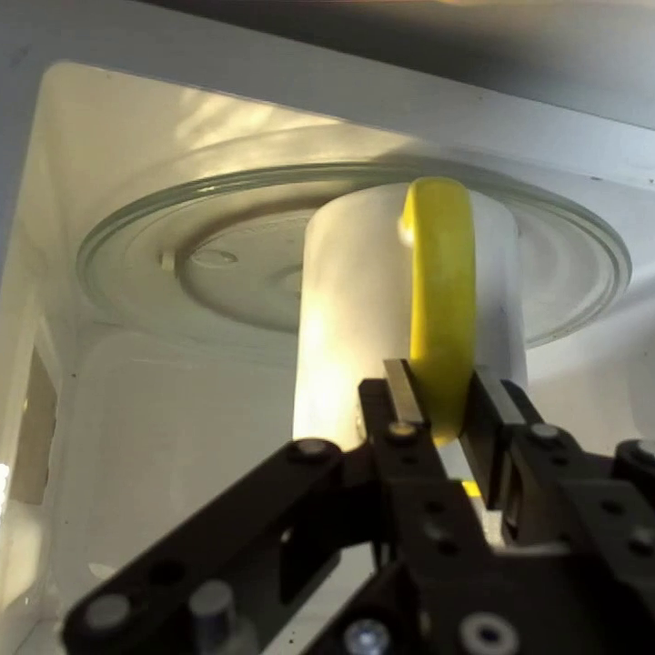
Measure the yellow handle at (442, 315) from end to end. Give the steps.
Physical size ≈ 7.1 cm
Opposite edges: (434, 178), (450, 439)
Apparent size = sqrt((450 - 434)^2 + (439 - 178)^2) = 261 px
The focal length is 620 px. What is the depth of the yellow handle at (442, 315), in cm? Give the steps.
Depth = focal length * physical size / apparent size = 620 * 7.1 / 261 = 16.9 cm
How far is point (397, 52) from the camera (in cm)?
23.1
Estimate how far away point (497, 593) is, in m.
0.076
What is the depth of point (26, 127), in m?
0.171
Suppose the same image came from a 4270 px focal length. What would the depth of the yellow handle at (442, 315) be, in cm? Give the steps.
Depth = focal length * physical size / apparent size = 4270 * 7.1 / 261 = 116.2 cm
